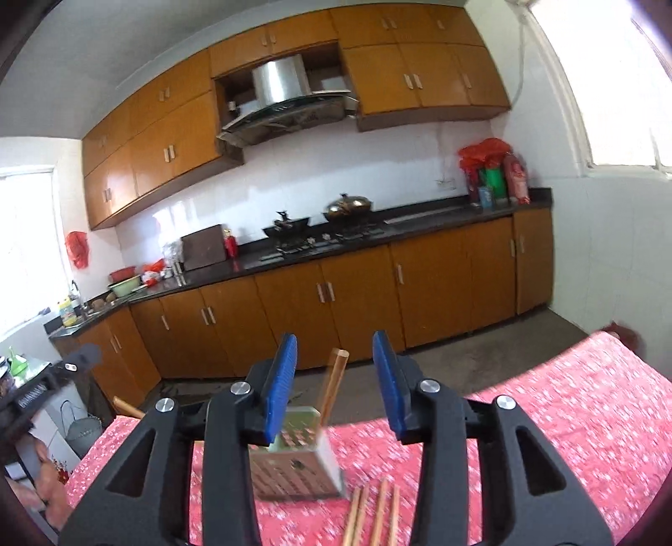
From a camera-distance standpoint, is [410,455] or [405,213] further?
[405,213]

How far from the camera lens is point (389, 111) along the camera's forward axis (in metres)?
1.36

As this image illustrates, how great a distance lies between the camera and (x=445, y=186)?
180.8 centimetres

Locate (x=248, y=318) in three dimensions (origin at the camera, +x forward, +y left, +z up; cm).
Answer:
(149.5, 52.4, -27.6)

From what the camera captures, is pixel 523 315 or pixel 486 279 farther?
pixel 523 315

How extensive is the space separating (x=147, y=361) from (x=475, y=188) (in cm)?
288.8

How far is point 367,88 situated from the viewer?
1.32 m

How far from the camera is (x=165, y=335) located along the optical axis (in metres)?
1.58

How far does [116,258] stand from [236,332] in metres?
1.78

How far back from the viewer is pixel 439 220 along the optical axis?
144.3 cm

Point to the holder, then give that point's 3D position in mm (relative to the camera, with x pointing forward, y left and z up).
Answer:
(296, 462), at (224, 42, -205)

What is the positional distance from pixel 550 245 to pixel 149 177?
2915 mm

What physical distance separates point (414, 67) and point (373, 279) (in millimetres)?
1429

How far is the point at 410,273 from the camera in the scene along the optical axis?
139.0 cm

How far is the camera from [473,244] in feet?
4.36

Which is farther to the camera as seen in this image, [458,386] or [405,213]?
[405,213]

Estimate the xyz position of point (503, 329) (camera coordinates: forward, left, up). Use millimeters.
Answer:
(1447, -1127, -383)

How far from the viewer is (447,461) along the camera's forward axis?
0.151ft
